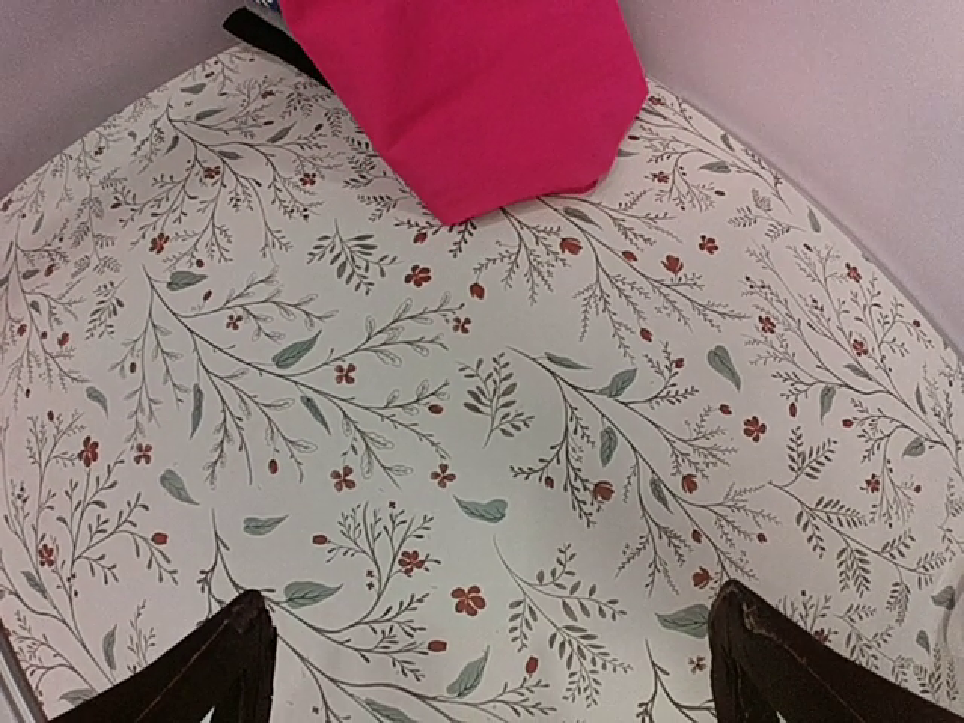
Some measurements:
Is the magenta-pink garment at x=497, y=104 left or right of the gripper, and by how much in centimeters?
Answer: 0.9 cm to the right
Forward distance along the tool axis, fingertips to the floral table covering at x=490, y=448 in centimeters?
Answer: 17.0 cm
how far do the fingers have to go forward to get to the magenta-pink garment at x=497, y=104
(in centimeters)
Answer: 30.6 cm
